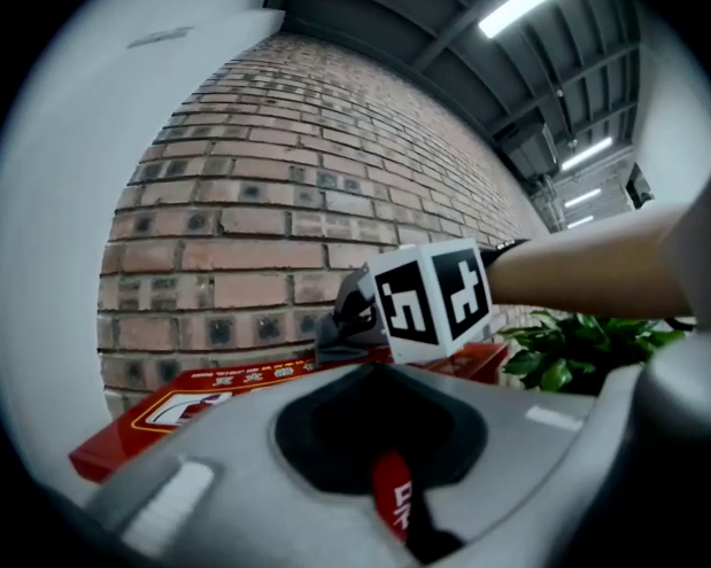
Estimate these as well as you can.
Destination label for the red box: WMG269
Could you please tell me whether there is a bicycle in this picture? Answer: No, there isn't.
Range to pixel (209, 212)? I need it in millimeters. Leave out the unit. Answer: 232
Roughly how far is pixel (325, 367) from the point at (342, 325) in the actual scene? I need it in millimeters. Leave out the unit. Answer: 59
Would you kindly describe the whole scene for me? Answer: This is a fisheye view of an indoor space with a brick wall, white walls and a dark ceiling with bright strip lights. A bare arm reaches in from the right, near a white cube with black marker patterns, with a red box and green leafy plants nearby. Grey gripper parts fill the bottom of the view.
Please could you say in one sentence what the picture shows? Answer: The picture shows a wide-angle view past a grey gripper towards a marker-patterned cube, a red box, a person's arm and some green leaves in front of a brick wall.
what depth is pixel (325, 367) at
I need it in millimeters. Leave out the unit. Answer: 196
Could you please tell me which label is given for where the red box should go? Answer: WMG269
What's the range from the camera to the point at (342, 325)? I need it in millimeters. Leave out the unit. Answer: 228
